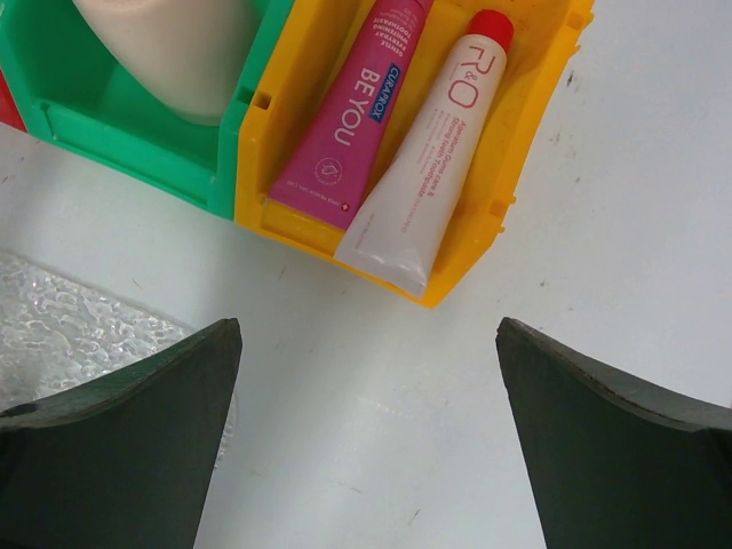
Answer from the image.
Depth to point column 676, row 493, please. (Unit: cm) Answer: The camera is 6.3 cm from point column 676, row 493.
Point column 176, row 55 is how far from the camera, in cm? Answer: Maybe 19.4 cm.
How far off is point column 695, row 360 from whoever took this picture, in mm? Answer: Somewhere near 280 mm.
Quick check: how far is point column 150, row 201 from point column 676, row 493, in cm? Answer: Around 28.8 cm.
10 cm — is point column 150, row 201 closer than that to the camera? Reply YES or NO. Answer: NO
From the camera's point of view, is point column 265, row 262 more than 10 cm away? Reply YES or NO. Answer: YES
